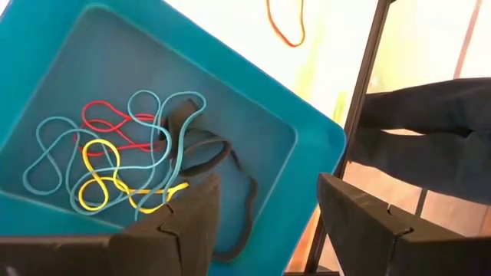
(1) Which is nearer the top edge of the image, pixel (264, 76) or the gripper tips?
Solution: Pixel (264, 76)
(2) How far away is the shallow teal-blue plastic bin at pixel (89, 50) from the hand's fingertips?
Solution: Around 18.8 centimetres
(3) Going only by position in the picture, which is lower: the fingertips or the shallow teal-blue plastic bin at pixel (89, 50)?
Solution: The fingertips
